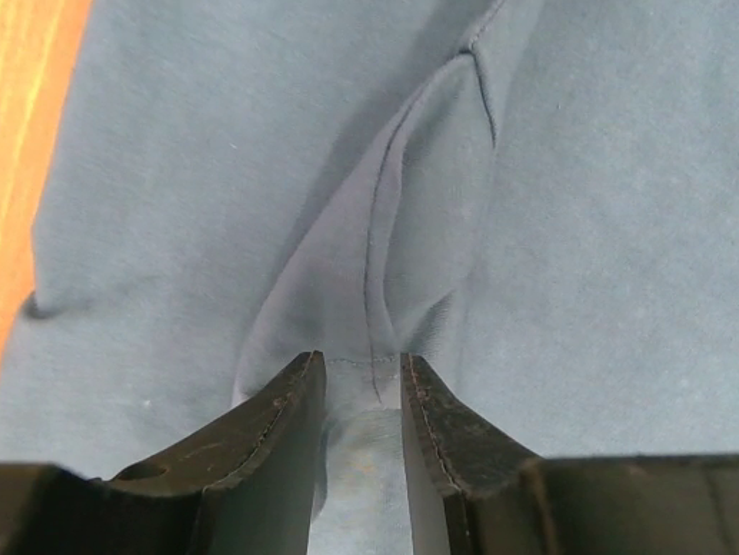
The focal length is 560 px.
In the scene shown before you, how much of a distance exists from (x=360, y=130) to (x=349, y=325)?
5.3cm

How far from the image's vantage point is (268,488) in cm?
7.7

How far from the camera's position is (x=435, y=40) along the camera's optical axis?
0.463ft

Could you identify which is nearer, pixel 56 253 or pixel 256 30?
pixel 256 30

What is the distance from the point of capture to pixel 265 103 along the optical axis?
0.484ft

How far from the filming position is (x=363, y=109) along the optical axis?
0.148 m

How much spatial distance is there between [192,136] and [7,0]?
52 mm

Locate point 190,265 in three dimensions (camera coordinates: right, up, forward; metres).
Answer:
(-0.052, 0.003, 0.165)

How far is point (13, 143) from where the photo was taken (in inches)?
6.05

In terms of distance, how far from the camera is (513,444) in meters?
0.083

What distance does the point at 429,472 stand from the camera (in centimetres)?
7.1

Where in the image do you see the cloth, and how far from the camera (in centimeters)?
(422, 225), 15.1 centimeters

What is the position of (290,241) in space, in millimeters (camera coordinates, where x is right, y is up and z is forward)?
(-22, 10, 162)

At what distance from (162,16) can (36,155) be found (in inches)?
2.07

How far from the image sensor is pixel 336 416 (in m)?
0.175

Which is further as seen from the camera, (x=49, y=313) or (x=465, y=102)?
(x=49, y=313)

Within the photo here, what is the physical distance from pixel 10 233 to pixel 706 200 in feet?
0.652

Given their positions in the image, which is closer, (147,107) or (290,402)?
(290,402)
